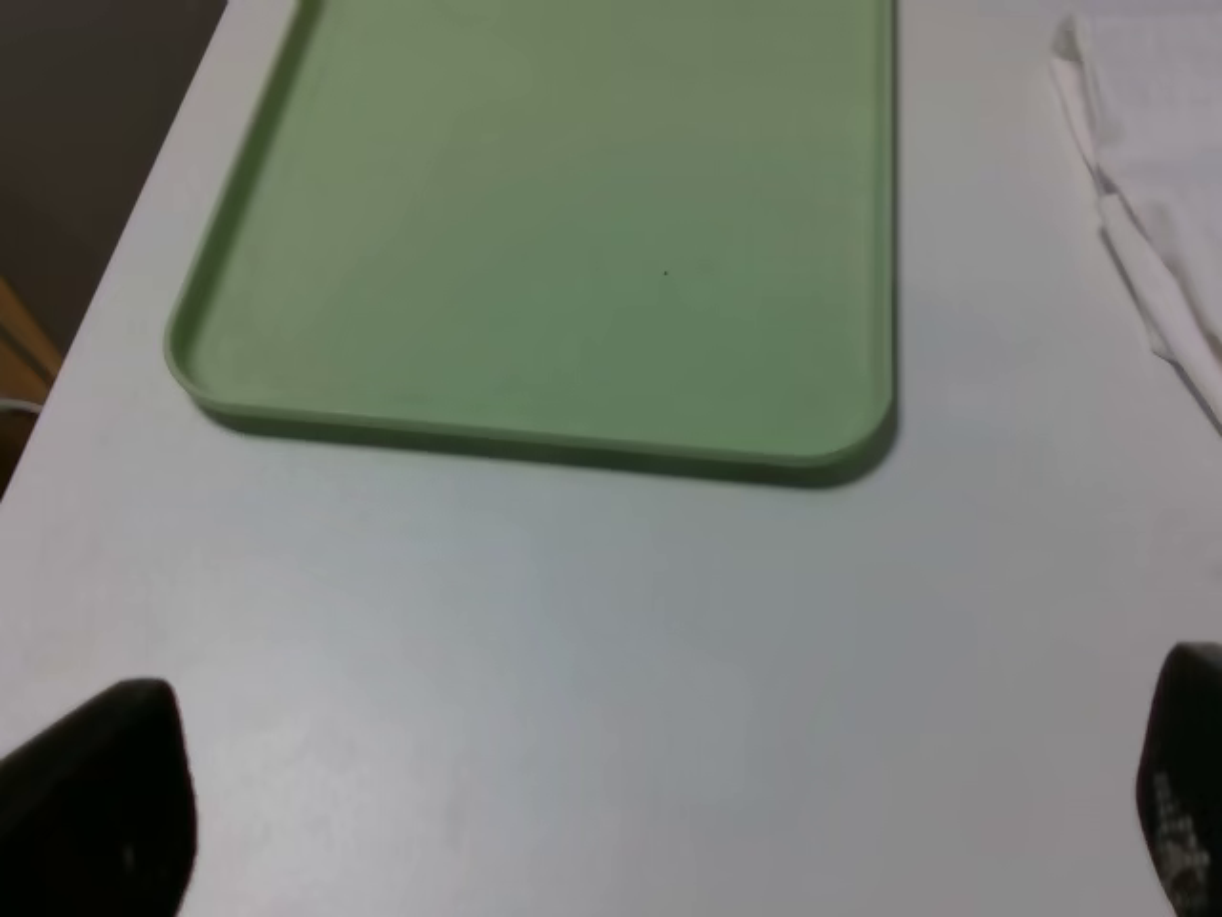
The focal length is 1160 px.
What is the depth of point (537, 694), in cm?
36.6
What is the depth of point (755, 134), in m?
0.488
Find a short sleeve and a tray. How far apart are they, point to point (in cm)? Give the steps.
Short sleeve: pixel (1158, 190), depth ≈ 46.9 cm
Tray: pixel (552, 230), depth ≈ 46.3 cm
Difference across the image ≈ 24.2 cm
Depth difference = 46.9 − 46.3 = 0.6 cm
Distance = √(difference across the image² + depth difference²) = √(24.2² + 0.6²) = 24.2 cm
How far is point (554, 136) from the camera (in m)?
0.489
